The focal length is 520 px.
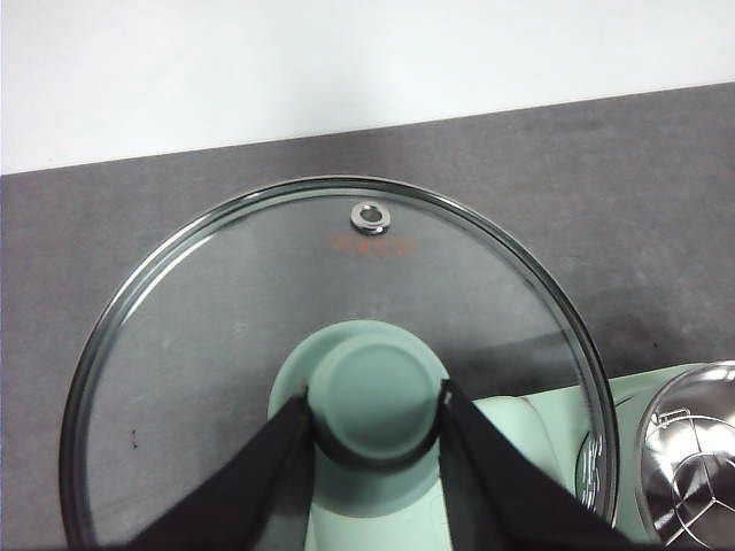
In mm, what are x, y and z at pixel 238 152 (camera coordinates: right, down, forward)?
(-144, -130, 548)

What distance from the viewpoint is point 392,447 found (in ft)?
0.329

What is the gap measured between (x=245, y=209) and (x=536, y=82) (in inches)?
18.96

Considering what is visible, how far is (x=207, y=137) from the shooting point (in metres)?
0.530

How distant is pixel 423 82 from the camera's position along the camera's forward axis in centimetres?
52.1

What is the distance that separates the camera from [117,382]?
0.505 ft

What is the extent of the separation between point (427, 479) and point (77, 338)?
43.9 cm

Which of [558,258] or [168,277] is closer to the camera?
[168,277]

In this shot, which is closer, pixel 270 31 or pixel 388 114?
pixel 270 31

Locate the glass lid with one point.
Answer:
[208, 346]

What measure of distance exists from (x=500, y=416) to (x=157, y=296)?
25.4cm

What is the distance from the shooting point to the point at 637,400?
346mm

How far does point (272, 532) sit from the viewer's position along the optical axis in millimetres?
76

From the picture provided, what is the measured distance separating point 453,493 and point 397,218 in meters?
0.101

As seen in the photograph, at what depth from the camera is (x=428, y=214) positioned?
0.175 meters

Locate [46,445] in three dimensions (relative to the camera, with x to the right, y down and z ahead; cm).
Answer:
(-26.3, 13.6, 41.7)

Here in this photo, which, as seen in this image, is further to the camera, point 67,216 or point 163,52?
point 67,216

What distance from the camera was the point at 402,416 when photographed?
0.103m
